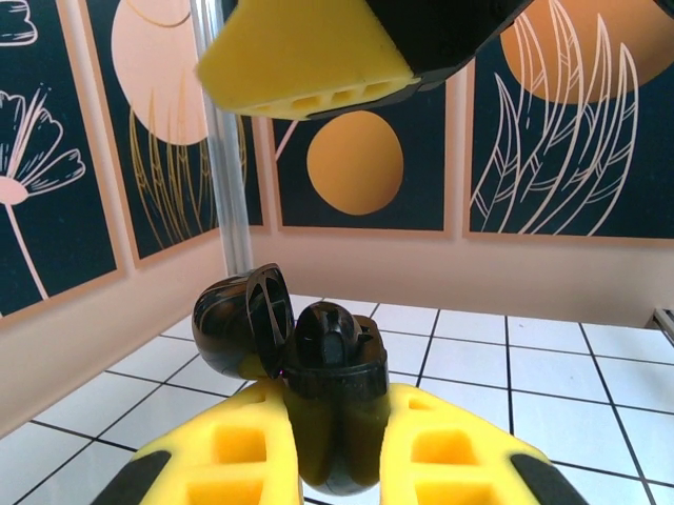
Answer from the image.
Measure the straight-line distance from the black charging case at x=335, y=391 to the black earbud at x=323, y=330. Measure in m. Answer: 0.011 m
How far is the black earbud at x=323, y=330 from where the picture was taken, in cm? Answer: 7.6 cm
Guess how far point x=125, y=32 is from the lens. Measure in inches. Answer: 23.3 in
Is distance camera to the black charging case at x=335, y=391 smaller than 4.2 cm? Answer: no
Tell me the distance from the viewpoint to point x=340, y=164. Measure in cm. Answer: 74.1 cm
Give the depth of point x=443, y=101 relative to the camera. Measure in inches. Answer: 25.6 in
